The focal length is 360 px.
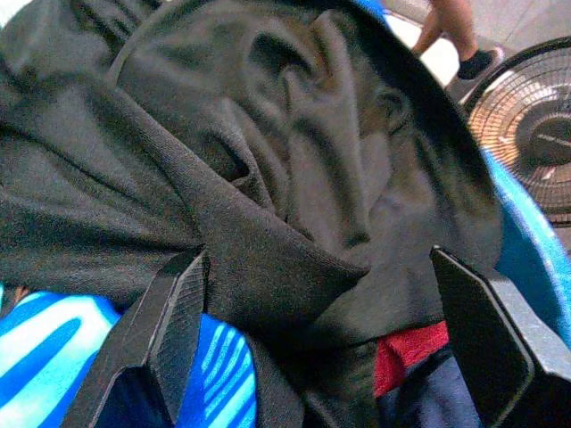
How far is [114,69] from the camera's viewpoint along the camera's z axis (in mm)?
148

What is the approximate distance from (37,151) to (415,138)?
15.0 cm

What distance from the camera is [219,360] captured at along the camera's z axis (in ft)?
0.333

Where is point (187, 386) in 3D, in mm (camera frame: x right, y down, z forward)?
(-26, 47, 95)

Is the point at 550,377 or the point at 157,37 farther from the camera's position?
the point at 157,37

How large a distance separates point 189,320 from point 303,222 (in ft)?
0.165

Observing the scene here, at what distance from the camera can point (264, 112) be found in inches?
5.31

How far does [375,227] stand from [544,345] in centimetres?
7.2

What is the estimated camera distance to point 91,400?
60mm

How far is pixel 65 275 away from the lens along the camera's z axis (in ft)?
0.336

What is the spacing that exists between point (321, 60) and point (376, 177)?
0.184ft

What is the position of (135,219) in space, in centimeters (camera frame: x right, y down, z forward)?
(-4.7, 0.3, 11.2)

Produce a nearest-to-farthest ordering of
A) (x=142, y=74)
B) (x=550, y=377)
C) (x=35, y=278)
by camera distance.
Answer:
(x=550, y=377) < (x=35, y=278) < (x=142, y=74)

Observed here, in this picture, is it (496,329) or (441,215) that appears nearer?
(496,329)

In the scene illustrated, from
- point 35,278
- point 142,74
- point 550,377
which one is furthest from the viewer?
point 142,74

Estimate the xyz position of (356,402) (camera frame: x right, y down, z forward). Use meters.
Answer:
(0.025, 0.069, 0.129)

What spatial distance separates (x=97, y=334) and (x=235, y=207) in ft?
0.168

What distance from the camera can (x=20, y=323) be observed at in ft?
0.310

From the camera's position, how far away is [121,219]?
11.1 cm

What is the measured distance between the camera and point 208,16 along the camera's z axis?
154mm

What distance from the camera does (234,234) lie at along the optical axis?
11.2 cm

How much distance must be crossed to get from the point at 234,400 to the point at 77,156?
3.42 inches

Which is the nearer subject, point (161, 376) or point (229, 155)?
point (161, 376)
